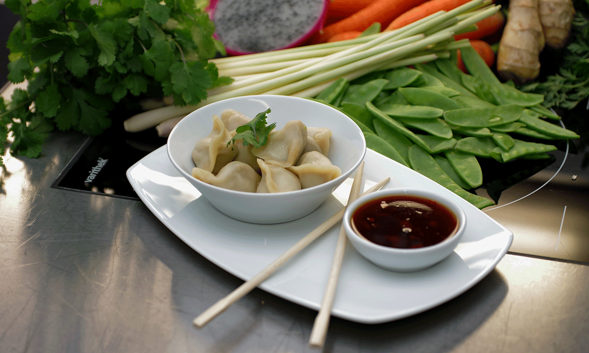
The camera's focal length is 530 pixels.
Q1. How long is the bowl of dumplings at column 269, row 165 at its longest point in cm? Just the number.
A1. 13.7

Q2. Measure the pile of snow peas at column 448, row 120 to the bowl of dumplings at column 269, row 165, straight line. Measure in cm. Just the number.
A2. 20.7

Q3. Please give distance of the white rectangular plate at column 315, row 261 from the wooden chopstick at column 272, row 265. Measure in cm. Just the number.
A3. 2.9

